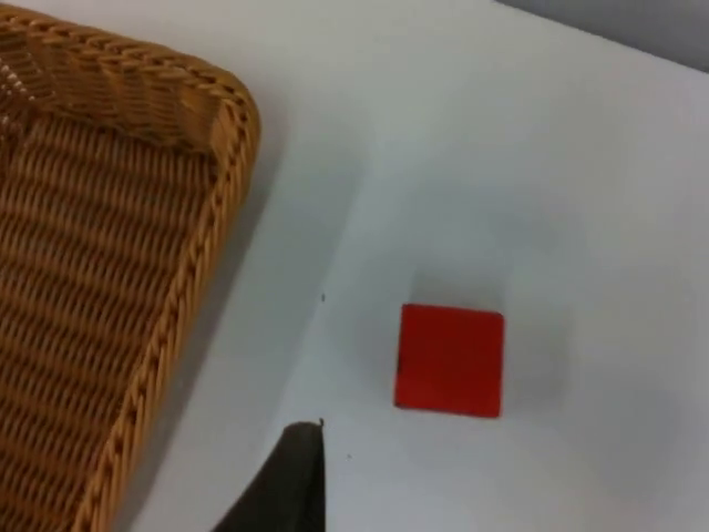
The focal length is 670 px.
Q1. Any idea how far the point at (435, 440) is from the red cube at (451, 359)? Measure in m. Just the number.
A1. 0.063

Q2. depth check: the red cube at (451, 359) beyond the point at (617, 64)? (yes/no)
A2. no

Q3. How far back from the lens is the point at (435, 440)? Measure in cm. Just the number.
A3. 35.3

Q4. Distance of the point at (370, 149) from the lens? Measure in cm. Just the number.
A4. 39.5

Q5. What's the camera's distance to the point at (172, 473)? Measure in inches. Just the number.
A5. 14.3

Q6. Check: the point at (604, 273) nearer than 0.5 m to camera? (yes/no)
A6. yes

